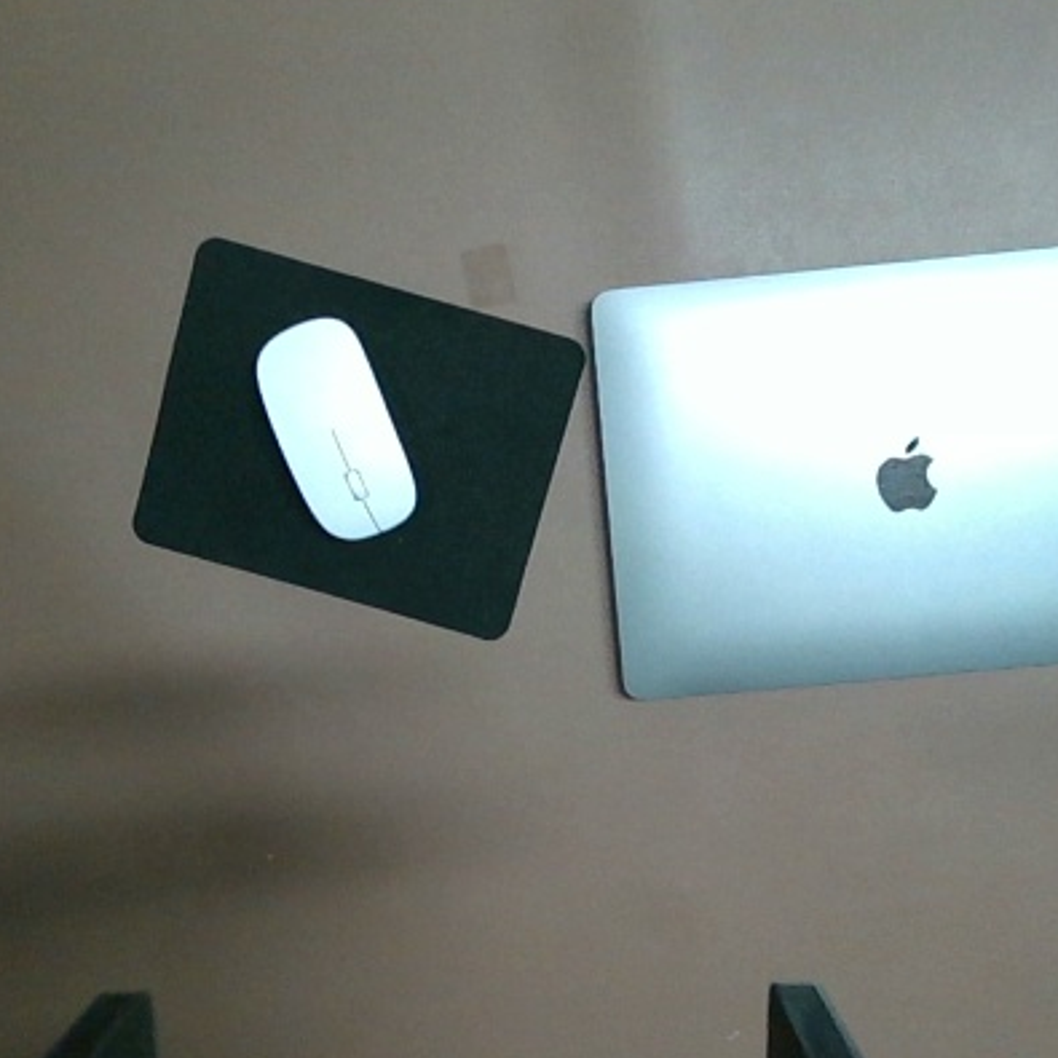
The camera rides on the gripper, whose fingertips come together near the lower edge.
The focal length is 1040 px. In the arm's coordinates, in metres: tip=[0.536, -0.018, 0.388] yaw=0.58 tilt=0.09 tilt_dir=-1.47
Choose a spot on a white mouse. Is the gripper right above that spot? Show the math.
White mouse: pixel (330, 421)
Spot straight below the gripper: (543, 616)
Error right in the picture: about -0.103 m
Error up in the picture: about 0.103 m
Picture right, in the arm's axes = (cos(yaw), sin(yaw)) = (cos(0.58), sin(0.58)) = (0.836, 0.548)
Picture up, in the arm's axes = (-sin(yaw), cos(yaw)) = (-0.548, 0.836)
Move = error right * picture right + error up * picture up = -0.103 * (0.836, 0.548) + 0.103 * (-0.548, 0.836) = (-0.143, 0.030) m
New position = tip + move = (0.536, -0.018) + (-0.143, 0.030) = (0.393, 0.012) m
Distance to move = sqrt((-0.143)^2 + 0.030^2) = 0.146 m
Lined up (within 0.02 m)? 0.146 >= 0.02, so no
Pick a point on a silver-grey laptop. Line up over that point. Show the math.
Silver-grey laptop: pixel (885, 472)
Spot straight below the gripper: (543, 616)
Error right in the picture: about 0.176 m
Error up in the picture: about 0.072 m
Picture right, in the arm's axes = (cos(yaw), sin(yaw)) = (cos(0.58), sin(0.58)) = (0.836, 0.548)
Picture up, in the arm's axes = (-sin(yaw), cos(yaw)) = (-0.548, 0.836)
Move = error right * picture right + error up * picture up = 0.176 * (0.836, 0.548) + 0.072 * (-0.548, 0.836) = (0.108, 0.157) m
New position = tip + move = (0.536, -0.018) + (0.108, 0.157) = (0.644, 0.139) m
Distance to move = sqrt(0.108^2 + 0.157^2) = 0.191 m
Lined up before moving (within 0.02 m)? 0.191 >= 0.02, so no
